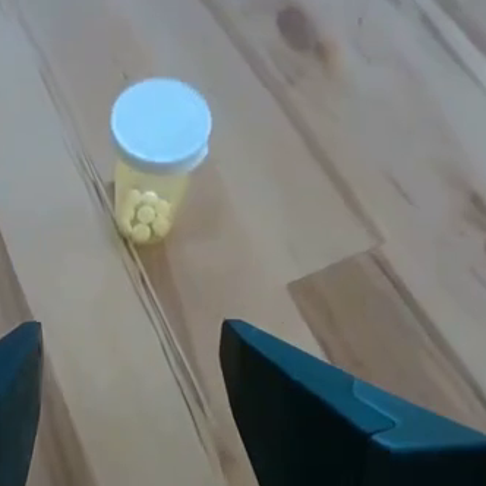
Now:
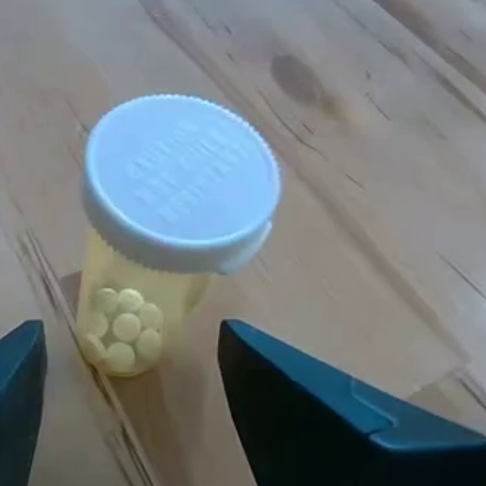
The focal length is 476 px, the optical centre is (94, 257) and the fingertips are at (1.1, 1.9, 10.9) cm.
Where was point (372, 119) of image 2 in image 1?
[355, 62]
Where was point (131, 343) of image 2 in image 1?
[148, 224]
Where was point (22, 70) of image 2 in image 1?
[81, 33]
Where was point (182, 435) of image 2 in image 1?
[177, 280]
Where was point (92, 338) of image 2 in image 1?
[125, 221]
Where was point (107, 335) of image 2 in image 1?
[133, 219]
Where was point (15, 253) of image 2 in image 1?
[76, 167]
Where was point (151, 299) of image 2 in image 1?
[163, 196]
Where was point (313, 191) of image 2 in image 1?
[293, 122]
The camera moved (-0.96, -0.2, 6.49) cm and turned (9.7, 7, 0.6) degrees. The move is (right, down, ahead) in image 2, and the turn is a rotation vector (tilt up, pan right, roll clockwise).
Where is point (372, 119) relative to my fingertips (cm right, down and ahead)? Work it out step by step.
Same point in image 1: (355, 62)
Lens distortion: small
With the camera's turn undone = (355, 62) rotated by (-9.7, -7, -0.6) degrees = (271, 157)
Shift in x = 271 − 372 = -101 px
Pixels from centre = 271 − 94 = 177 px
Depth = (focal length × move right − pixels from centre × move ahead) / shift = (476 × (-0.96) − 177 × 6.49) / (-101) = (-456.96 − 1148.73) / (-101) = -1605.69 / (-101) = 15.9 cm
Right of the camera = (x − centre x) × depth / focal length = (372 − 94) × 15.9 / 476 = 9.3 cm
Down from the camera = (y − centre y) × depth / focal length = (119 − 257) × 15.9 / 476 = -4.6 cm
From the fingertips = (right, down, depth) − fingertips = (9.3, -4.6, 15.9) − (1.1, 1.9, 10.9) = (8.2, -6.5, 5.0) cm
Would closing now pinch that exact spot? no
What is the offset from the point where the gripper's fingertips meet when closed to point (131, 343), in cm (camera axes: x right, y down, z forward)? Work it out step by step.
Same point in image 1: (148, 224)
Lens distortion: small
With the camera's turn undone = (148, 224) rotated by (-9.7, -7, -0.6) degrees = (90, 305)
Shift in x = 90 − 131 = -41 px
Pixels from centre = 90 − 94 = -4 px
Depth = (focal length × move right − pixels from centre × move ahead) / shift = (476 × (-0.96) − (-4) × 6.49) / (-41) = (-456.96 − (-25.96)) / (-41) = -431 / (-41) = 10.5 cm
Right of the camera = (x − centre x) × depth / focal length = (131 − 94) × 10.5 / 476 = 0.8 cm
Down from the camera = (y − centre y) × depth / focal length = (343 − 257) × 10.5 / 476 = 1.9 cm
From the fingertips = (right, down, depth) − fingertips = (0.8, 1.9, 10.5) − (1.1, 1.9, 10.9) = (-0.3, 0.0, -0.4) cm
Would closing now pinch that exact spot? yes
